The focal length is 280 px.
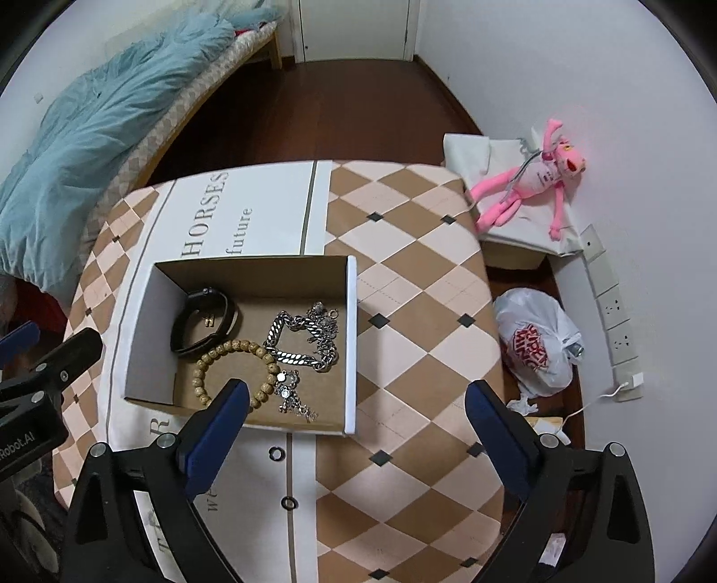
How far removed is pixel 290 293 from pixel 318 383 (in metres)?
0.083

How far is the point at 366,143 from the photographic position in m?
1.022

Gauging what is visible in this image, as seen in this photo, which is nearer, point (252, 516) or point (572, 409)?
point (252, 516)

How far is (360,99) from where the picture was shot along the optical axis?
3.938 ft

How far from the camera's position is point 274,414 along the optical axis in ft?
0.695

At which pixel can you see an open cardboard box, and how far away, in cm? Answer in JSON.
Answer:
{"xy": [352, 341], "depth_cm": 16.7}

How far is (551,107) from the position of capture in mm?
496

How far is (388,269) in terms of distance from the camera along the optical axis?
0.267m

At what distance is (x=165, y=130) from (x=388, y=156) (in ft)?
2.696

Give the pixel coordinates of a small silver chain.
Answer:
(294, 397)

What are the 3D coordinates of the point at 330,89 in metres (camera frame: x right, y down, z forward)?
(-0.155, -1.271, 1.261)

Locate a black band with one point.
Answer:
(204, 321)

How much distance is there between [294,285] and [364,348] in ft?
0.264

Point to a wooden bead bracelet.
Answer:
(235, 366)

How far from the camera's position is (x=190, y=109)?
553 millimetres

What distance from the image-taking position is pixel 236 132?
3.539ft

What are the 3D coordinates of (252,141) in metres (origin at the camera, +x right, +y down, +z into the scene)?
(-0.477, -0.748, 1.040)

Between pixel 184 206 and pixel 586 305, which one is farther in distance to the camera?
pixel 586 305

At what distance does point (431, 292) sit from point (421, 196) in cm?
12.8

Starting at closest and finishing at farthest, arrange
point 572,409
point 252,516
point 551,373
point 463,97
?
point 252,516
point 551,373
point 572,409
point 463,97

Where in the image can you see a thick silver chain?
(305,341)

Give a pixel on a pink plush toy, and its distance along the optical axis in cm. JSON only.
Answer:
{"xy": [533, 180], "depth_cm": 56.5}

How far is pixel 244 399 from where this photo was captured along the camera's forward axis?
3.97 inches
